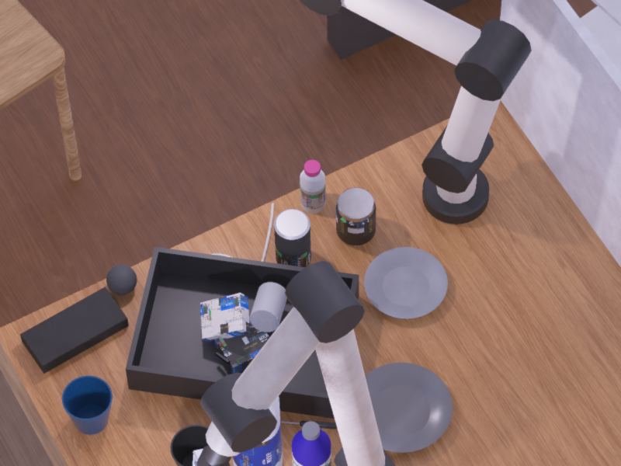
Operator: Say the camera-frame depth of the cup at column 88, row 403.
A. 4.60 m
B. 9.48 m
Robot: A
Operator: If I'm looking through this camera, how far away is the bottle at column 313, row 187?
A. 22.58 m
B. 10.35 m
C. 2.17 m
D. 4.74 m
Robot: D
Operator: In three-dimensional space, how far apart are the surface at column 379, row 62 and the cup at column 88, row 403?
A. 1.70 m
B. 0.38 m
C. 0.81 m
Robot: A
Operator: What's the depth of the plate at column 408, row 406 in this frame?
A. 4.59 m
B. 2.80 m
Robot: A
